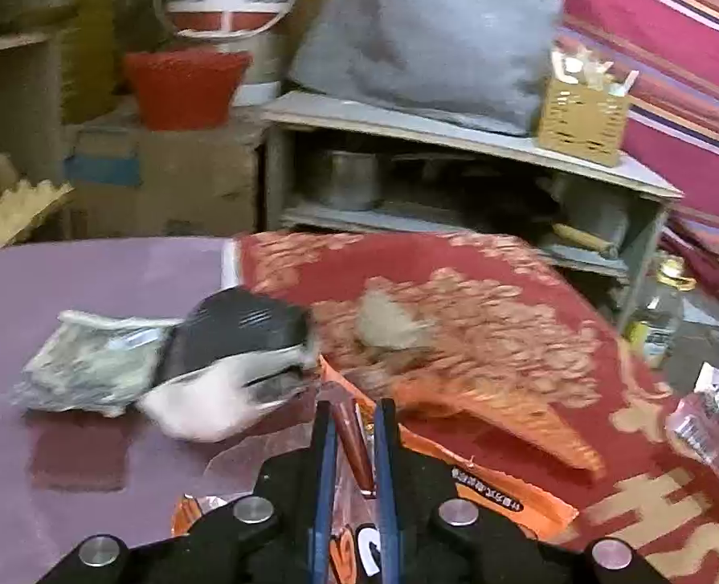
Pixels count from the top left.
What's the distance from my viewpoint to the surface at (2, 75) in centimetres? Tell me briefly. About 61.6 centimetres from the camera.
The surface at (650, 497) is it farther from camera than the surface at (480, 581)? yes
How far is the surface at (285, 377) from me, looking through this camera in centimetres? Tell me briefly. 24.7 centimetres.
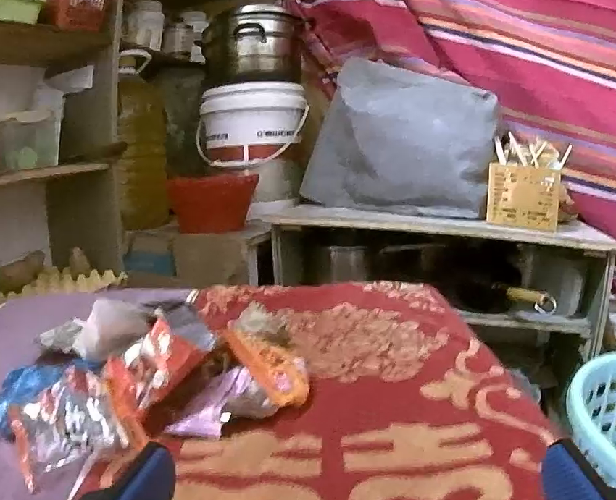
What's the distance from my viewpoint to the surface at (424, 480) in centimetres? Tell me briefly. About 24.1 centimetres from the camera.
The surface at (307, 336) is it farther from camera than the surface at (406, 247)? no
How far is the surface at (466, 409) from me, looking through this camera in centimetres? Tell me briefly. 31.7 centimetres.
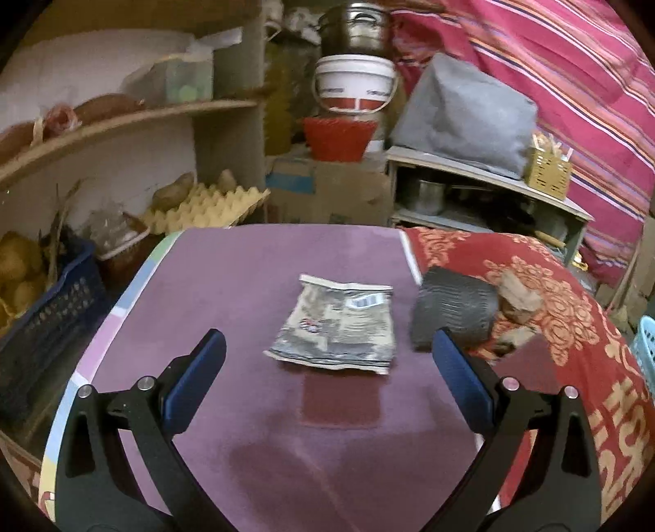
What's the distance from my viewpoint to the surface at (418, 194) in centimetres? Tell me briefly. About 79.3 centimetres from the camera.
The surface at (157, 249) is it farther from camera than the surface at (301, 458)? yes
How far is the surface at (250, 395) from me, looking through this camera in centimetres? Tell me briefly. 16.5 centimetres.
